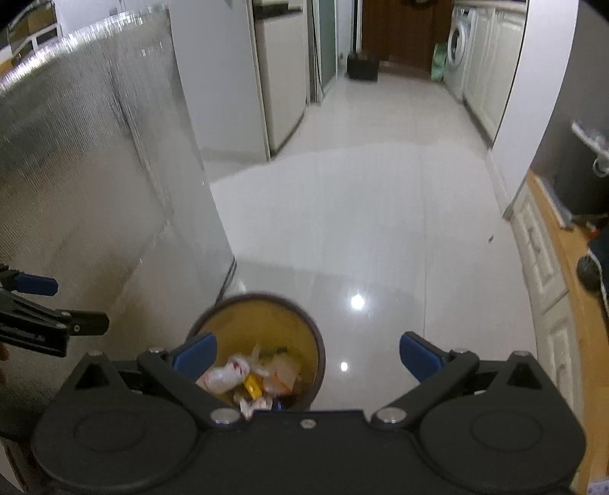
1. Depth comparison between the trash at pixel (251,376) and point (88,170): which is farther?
the trash at pixel (251,376)
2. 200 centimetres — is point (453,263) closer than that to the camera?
yep
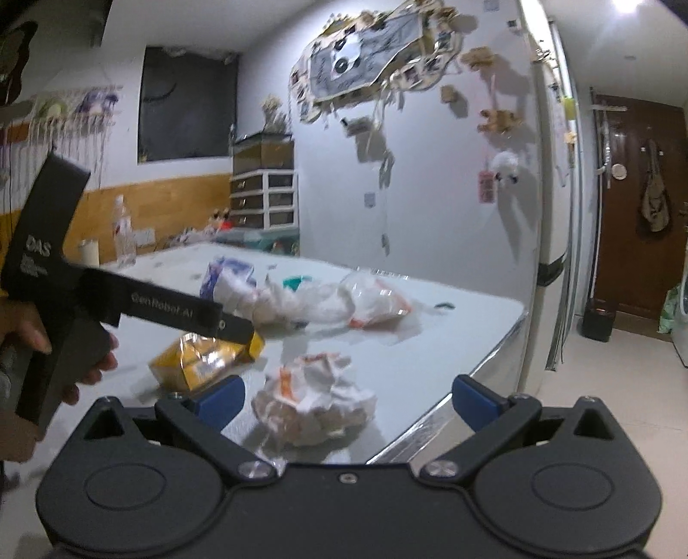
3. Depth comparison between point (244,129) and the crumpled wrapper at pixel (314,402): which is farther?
point (244,129)
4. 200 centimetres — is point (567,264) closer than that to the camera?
yep
